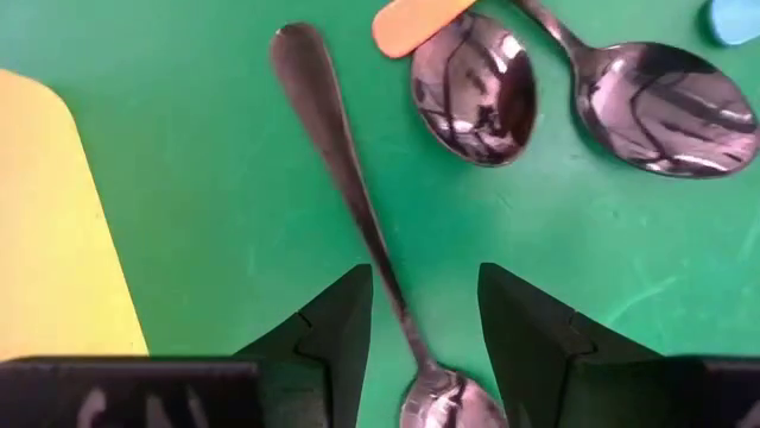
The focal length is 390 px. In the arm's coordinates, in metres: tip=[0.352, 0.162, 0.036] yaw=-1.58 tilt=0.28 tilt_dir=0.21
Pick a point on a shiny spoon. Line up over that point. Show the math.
Shiny spoon: pixel (663, 108)
Going straight down, the gripper lands at: (419, 255)
Gap right in the image ≈ 0.078 m
Gap up in the image ≈ 0.053 m
Image right, in the arm's axes = (cos(yaw), sin(yaw)) = (cos(-1.58), sin(-1.58)) = (-0.009, -1.000)
Image up, in the arm's axes = (-sin(yaw), cos(yaw)) = (1.000, -0.009)
Move = gap right × image right + gap up × image up = 0.078 × (-0.009, -1.000) + 0.053 × (1.000, -0.009) = (0.052, -0.078) m
Goal = tip + move = (0.352, 0.162) + (0.052, -0.078) = (0.404, 0.084) m
Distance to move = √(0.052² + (-0.078)²) = 0.094 m
Already lined up (within 0.02 m)? 0.094 ≥ 0.02, so no
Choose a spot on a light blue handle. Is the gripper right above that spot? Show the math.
Light blue handle: pixel (738, 18)
Going straight down, the gripper lands at: (419, 255)
Gap right in the image ≈ 0.101 m
Gap up in the image ≈ 0.081 m
Image right, in the arm's axes = (cos(yaw), sin(yaw)) = (cos(-1.58), sin(-1.58)) = (-0.009, -1.000)
Image up, in the arm's axes = (-sin(yaw), cos(yaw)) = (1.000, -0.009)
Move = gap right × image right + gap up × image up = 0.101 × (-0.009, -1.000) + 0.081 × (1.000, -0.009) = (0.080, -0.102) m
Goal = tip + move = (0.352, 0.162) + (0.080, -0.102) = (0.432, 0.060) m
Distance to move = √(0.080² + (-0.102)²) = 0.130 m
Lined up (within 0.02 m)? 0.130 ≥ 0.02, so no
